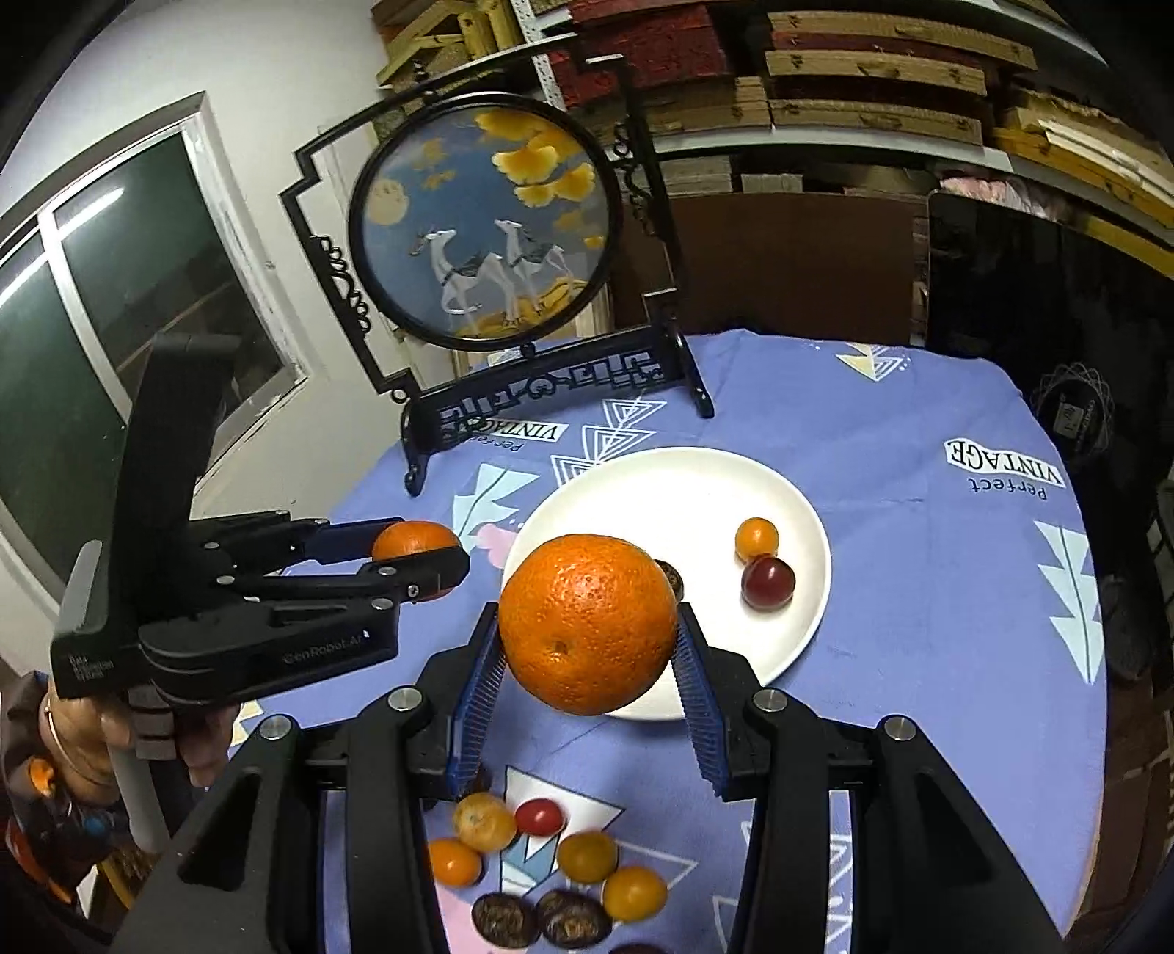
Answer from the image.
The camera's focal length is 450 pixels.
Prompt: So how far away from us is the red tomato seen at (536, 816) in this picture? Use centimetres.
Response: Looks like 22.9 centimetres.

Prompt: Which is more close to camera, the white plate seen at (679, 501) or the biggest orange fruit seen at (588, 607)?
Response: The closer one is the biggest orange fruit.

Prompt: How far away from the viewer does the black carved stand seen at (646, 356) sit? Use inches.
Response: 21.1 inches or so.

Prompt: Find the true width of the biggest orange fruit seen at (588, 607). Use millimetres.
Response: Close to 42 millimetres.

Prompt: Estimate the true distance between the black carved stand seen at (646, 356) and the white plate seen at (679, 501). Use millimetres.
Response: My estimate is 219 millimetres.

